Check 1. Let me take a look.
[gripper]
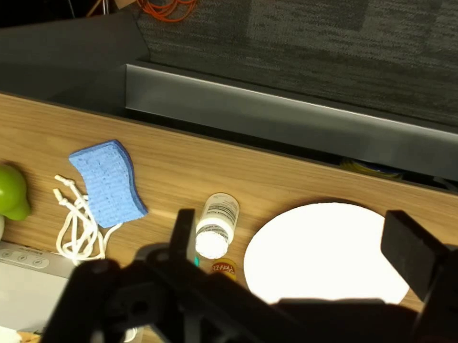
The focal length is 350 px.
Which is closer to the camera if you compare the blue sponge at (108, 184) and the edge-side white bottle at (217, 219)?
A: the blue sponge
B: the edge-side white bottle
B

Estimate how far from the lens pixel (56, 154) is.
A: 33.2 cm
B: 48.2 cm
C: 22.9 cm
B

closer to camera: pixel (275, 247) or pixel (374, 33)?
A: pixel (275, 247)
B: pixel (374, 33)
A

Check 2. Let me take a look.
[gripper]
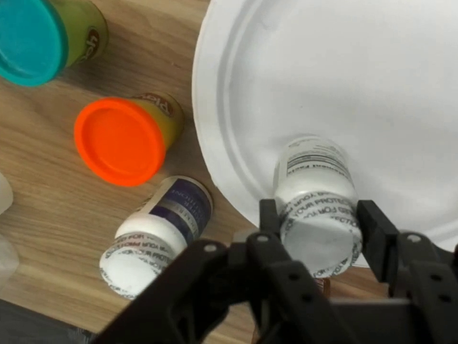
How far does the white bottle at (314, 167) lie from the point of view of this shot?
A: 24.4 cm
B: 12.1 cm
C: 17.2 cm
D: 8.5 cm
C

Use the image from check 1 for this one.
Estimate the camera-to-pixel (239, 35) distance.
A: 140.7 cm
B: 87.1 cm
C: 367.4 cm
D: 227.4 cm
A

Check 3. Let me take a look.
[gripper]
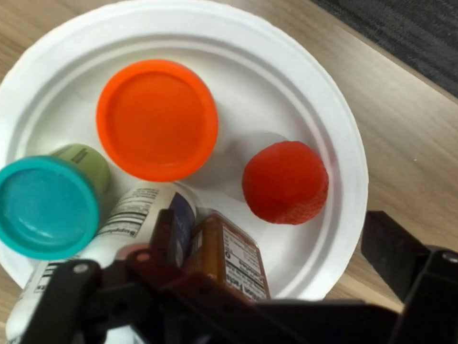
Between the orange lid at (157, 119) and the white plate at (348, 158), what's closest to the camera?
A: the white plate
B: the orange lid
B

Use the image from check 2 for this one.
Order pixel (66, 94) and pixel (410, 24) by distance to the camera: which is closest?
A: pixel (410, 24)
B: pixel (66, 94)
A

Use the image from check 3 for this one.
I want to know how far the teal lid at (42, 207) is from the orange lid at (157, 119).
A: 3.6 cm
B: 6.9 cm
B

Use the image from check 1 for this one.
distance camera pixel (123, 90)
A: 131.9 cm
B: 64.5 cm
A

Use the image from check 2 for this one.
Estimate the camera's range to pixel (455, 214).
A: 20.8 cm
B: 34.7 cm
A

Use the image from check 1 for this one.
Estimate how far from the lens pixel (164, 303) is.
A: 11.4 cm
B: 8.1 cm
A

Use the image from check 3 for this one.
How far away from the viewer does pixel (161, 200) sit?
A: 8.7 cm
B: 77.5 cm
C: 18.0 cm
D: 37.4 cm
C

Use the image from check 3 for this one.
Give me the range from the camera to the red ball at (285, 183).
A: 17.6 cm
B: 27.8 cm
A

